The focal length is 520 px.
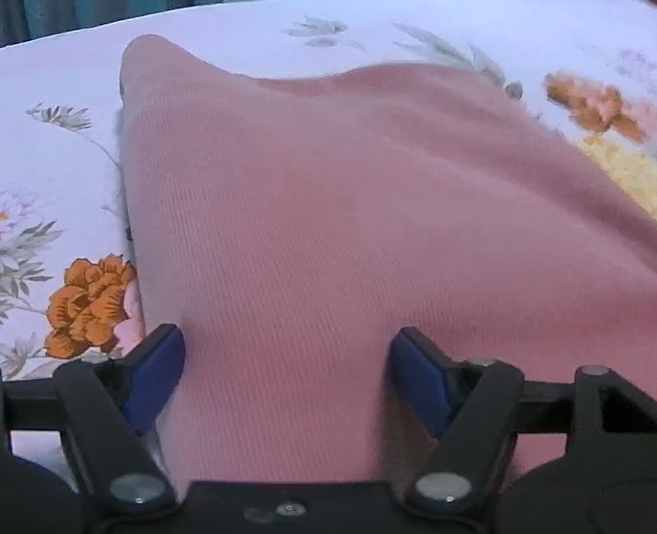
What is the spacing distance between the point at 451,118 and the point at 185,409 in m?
0.225

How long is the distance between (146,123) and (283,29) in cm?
23.8

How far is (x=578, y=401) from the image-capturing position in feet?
0.277

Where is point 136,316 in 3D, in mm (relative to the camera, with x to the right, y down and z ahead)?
(-79, 22, 204)

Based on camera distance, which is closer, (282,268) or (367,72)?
(282,268)

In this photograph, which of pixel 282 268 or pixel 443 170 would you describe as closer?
pixel 282 268

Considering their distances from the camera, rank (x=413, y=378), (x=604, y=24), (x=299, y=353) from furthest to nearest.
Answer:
(x=604, y=24) > (x=299, y=353) > (x=413, y=378)

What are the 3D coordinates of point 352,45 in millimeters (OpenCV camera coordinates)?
(22, -186, 411)

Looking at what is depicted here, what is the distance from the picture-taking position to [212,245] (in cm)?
17.9

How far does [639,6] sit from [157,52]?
30.95 inches

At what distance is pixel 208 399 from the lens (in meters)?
0.145

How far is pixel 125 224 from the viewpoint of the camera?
24.3cm

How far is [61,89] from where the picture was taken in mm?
337

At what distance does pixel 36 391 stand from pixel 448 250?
0.152m

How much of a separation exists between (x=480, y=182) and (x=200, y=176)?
0.437ft

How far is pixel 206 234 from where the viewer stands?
0.182 metres

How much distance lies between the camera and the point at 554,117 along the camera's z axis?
1.198ft

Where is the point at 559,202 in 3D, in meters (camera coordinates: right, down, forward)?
(0.118, -0.031, 0.245)

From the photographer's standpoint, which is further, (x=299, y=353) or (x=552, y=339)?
(x=552, y=339)

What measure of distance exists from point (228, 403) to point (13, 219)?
0.573ft

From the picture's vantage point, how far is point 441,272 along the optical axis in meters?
0.187

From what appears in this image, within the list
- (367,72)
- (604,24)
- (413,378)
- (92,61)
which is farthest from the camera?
(604,24)

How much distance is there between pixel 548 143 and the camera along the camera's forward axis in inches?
10.76
